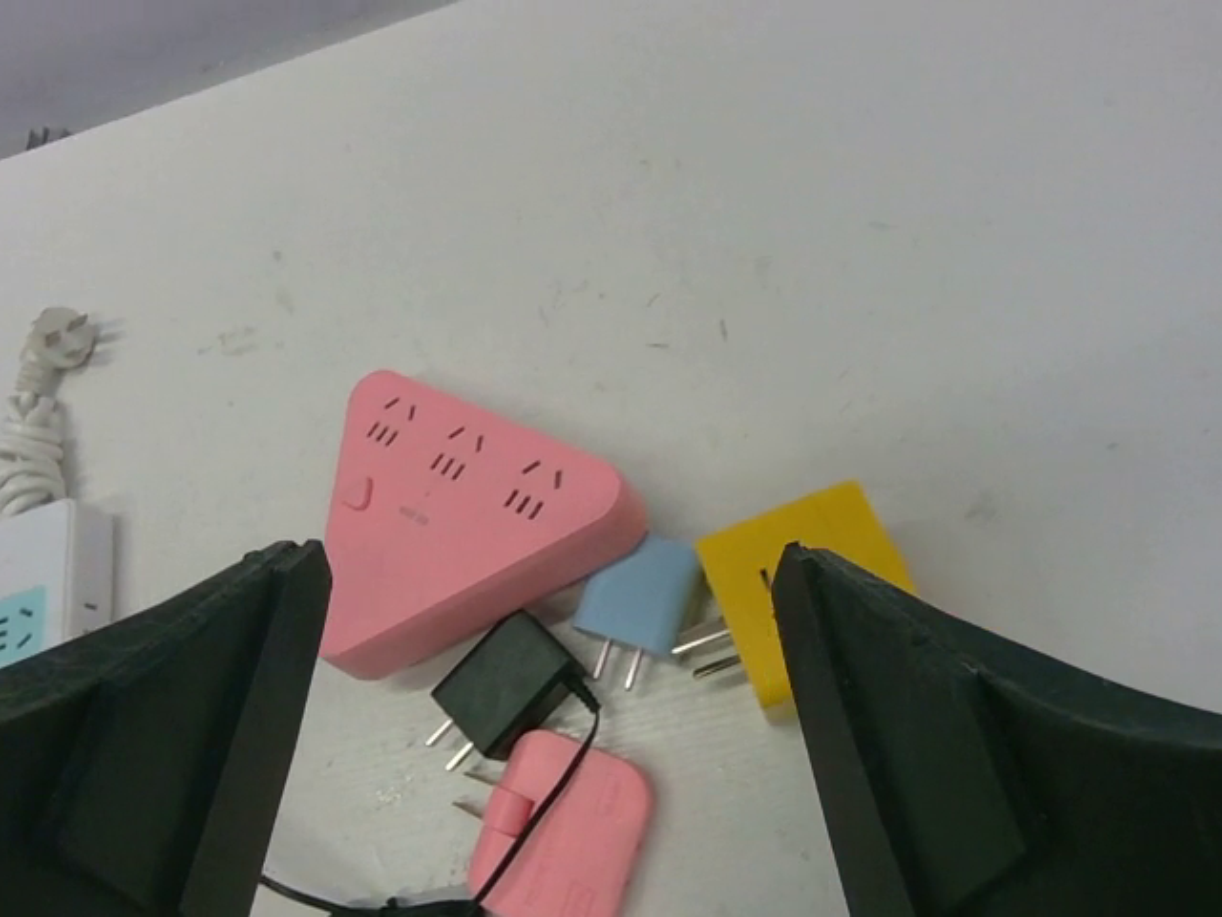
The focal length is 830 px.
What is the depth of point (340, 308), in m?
0.439
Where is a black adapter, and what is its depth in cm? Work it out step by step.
Position in the image: (516, 677)
Edge pixels: (468, 655), (524, 732)
Apparent size = √((524 - 468)² + (732 - 655)²) = 95 px
True size ≈ 3.6 cm
Distance from the camera = focal length · true size / apparent size = 830 · 3.6 / 95 = 31.5 cm
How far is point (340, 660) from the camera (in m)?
0.314
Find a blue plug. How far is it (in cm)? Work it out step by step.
Position in the image: (638, 593)
Edge pixels: (587, 587), (679, 629)
Apparent size = √((679 - 587)² + (629 - 587)²) = 101 px
True size ≈ 3.8 cm
Distance from the camera = focal length · true size / apparent size = 830 · 3.8 / 101 = 31.2 cm
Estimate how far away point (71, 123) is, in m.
0.580
